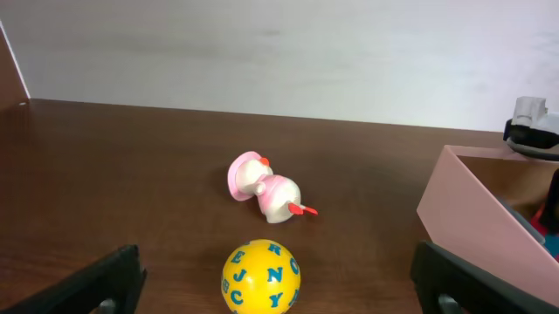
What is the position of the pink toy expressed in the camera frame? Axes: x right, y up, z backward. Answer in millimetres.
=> (-33, -27, -350)
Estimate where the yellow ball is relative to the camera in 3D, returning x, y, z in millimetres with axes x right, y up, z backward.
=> (-16, -93, -223)
